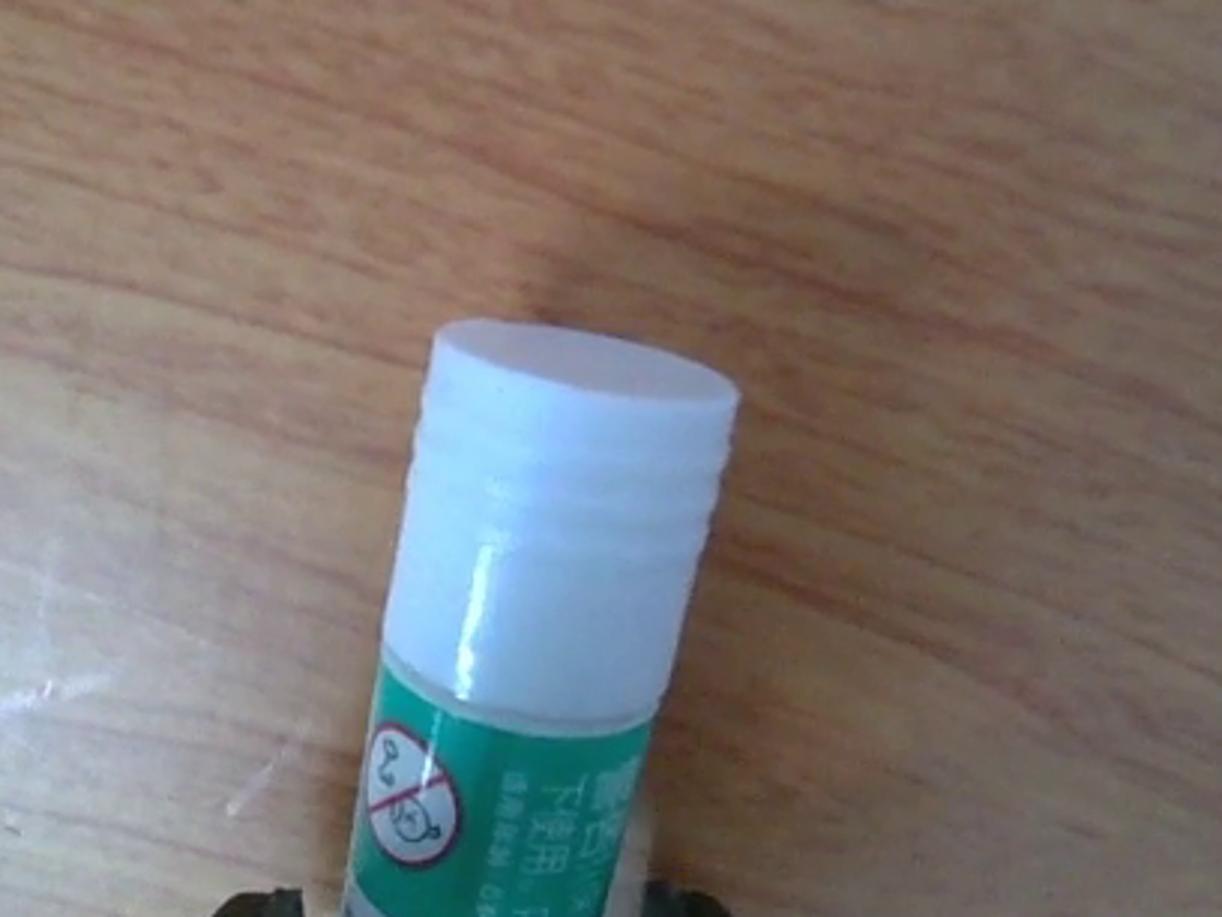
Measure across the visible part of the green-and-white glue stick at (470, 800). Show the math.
Actual size ~ 1.8 cm
Endpoints: (364, 776), (621, 835)
Size in pixels = sqrt((621 - 364)**2 + (835 - 776)**2) = 264 px
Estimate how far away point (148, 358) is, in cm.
8.9
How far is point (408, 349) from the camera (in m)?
0.086
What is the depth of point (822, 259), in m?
0.079
